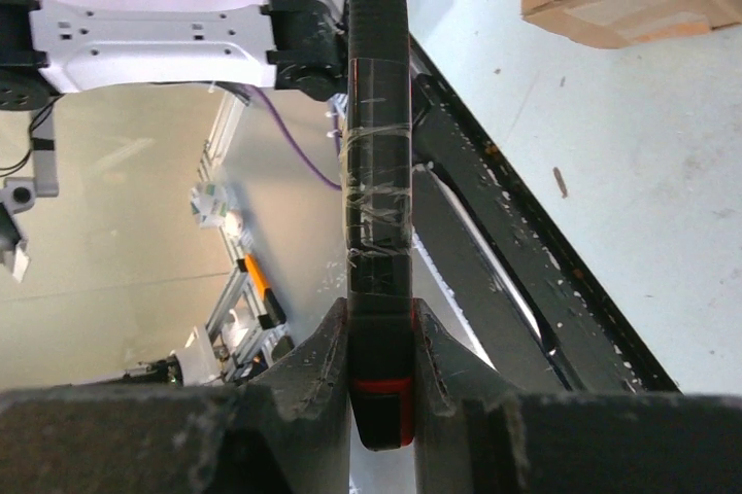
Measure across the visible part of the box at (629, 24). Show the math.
Physical span ≈ 13.7 cm
Edge pixels: (534, 24), (740, 24)
Apparent span = 740 − 534 = 206 px
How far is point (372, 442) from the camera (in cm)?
11.3
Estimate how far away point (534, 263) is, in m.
0.409
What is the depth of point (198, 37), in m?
0.400
